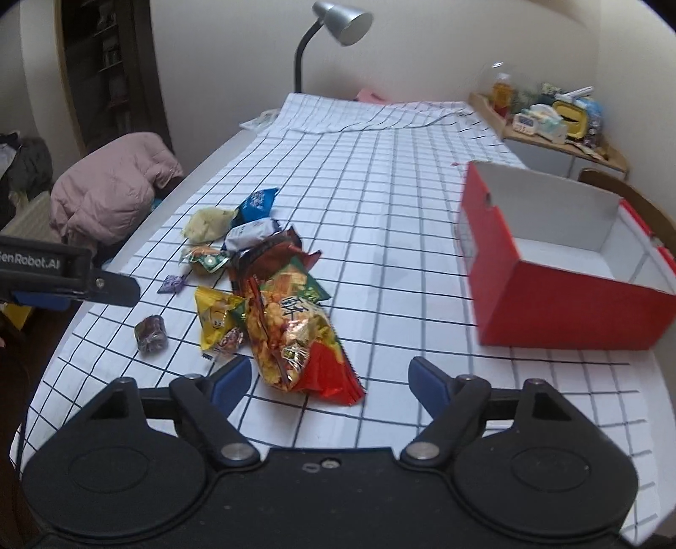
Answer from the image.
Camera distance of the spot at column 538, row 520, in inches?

Close to 1.3in.

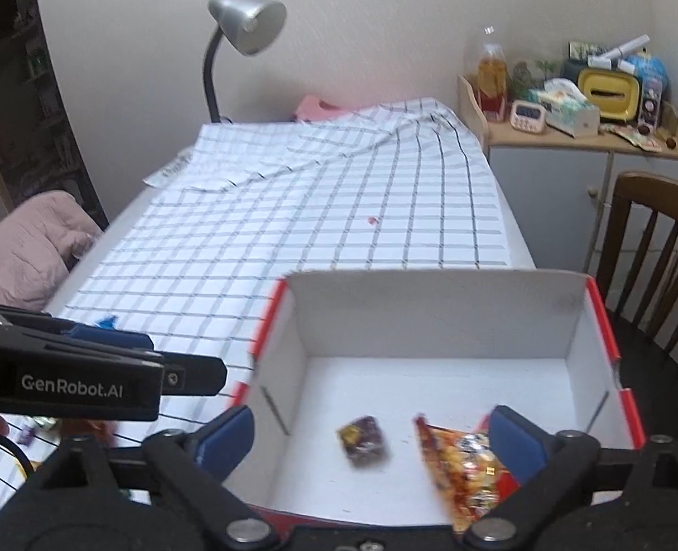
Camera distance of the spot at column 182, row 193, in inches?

Close to 33.2in.

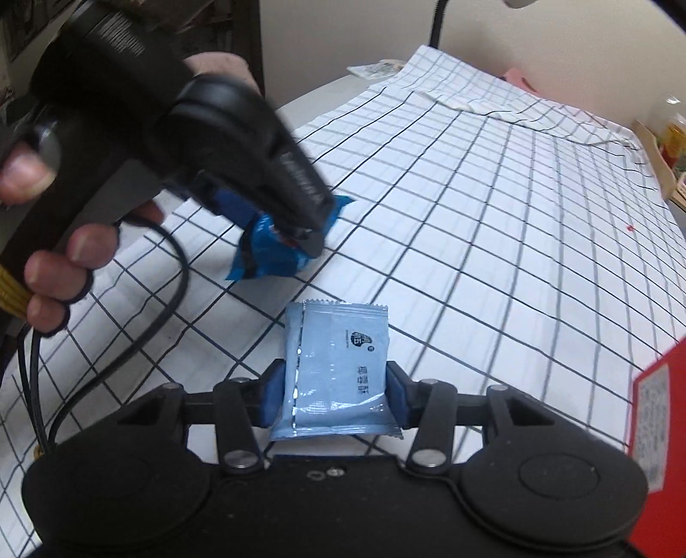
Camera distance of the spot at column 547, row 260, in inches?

Close to 10.3in.

